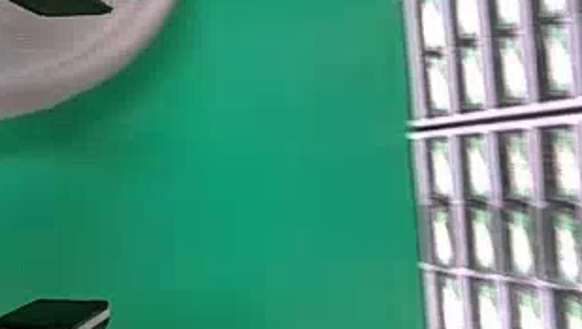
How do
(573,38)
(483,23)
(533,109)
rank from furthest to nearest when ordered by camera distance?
(483,23) → (533,109) → (573,38)

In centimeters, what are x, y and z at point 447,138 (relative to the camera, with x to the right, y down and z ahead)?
(18.1, -3.1, 46.3)

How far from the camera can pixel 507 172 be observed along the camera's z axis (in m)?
0.413

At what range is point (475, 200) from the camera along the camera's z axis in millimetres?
439

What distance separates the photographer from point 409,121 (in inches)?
19.67

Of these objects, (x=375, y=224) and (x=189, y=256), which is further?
(x=375, y=224)

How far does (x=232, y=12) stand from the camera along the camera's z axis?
1.169 ft

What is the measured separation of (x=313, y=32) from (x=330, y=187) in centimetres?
15.9

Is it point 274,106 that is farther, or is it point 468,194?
point 468,194

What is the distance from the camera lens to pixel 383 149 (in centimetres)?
46.9

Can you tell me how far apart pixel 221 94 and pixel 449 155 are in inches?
10.64

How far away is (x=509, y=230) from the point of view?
41.1 centimetres

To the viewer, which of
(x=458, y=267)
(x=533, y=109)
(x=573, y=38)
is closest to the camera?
(x=573, y=38)

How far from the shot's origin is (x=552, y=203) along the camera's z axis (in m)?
0.381

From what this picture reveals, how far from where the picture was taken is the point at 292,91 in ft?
1.299

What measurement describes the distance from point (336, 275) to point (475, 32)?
304 millimetres

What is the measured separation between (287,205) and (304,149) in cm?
5.8

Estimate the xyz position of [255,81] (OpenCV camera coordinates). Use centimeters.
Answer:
(-3.2, -7.6, 37.1)

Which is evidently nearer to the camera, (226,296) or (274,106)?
(226,296)

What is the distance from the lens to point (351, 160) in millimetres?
441

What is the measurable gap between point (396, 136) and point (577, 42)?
7.92 inches

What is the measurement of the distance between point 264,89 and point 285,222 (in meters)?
0.128

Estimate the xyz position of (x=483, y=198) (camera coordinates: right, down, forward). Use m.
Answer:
(0.208, 0.037, 0.433)
